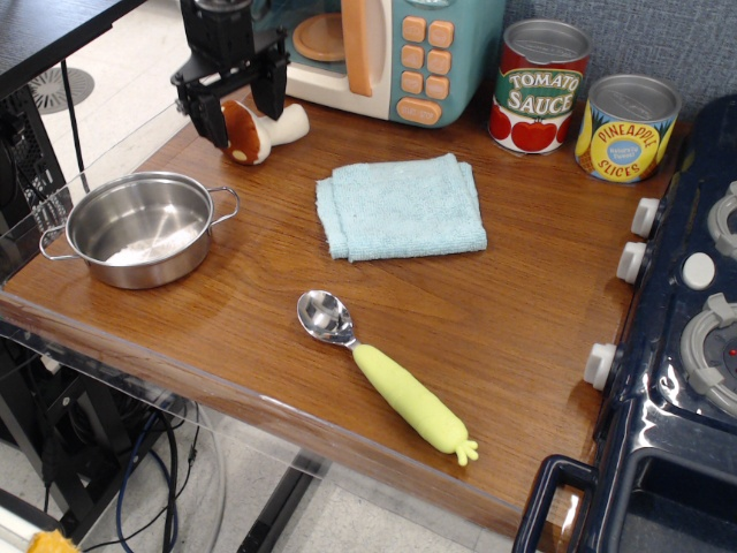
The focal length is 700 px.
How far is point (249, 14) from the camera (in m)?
0.490
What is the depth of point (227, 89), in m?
0.521
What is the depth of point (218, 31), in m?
0.482
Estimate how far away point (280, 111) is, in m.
0.565
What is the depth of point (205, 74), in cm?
49.5
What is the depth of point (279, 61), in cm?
53.5
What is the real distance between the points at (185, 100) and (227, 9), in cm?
7.2
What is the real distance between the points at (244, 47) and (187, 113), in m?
0.063
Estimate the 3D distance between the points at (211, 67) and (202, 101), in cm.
2.6
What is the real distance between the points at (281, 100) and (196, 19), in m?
0.093
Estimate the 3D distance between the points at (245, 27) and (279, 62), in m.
0.046
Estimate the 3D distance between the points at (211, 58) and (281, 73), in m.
0.057
